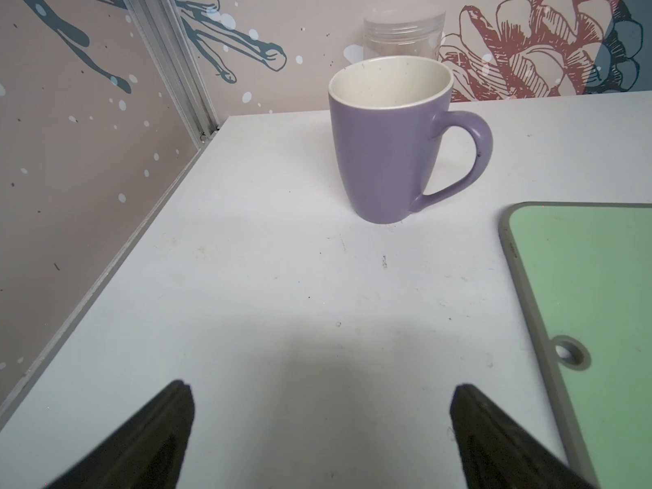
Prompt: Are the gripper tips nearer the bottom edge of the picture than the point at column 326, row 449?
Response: no

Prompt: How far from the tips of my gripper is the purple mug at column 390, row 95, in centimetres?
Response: approximately 21.0 cm

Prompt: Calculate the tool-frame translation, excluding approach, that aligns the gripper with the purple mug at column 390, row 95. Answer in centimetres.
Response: 5.2 cm right, then 8.5 cm up

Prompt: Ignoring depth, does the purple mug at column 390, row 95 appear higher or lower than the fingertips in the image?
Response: higher

